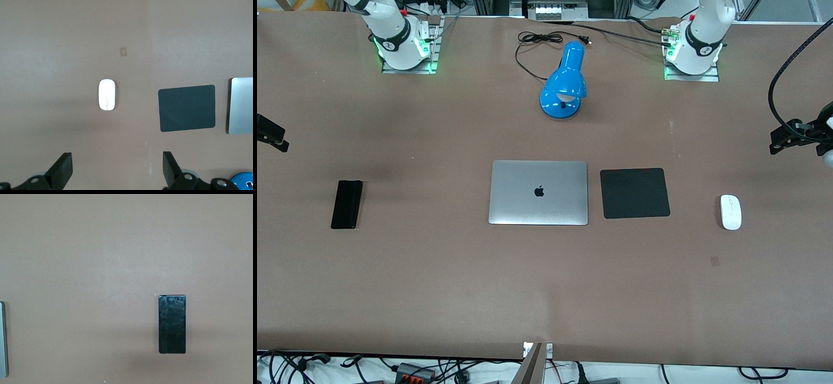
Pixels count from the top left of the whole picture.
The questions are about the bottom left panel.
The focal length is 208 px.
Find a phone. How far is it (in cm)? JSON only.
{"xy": [171, 324], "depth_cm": 55.2}
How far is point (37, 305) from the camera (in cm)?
55.3
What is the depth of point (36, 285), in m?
0.548
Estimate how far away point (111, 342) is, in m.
0.563
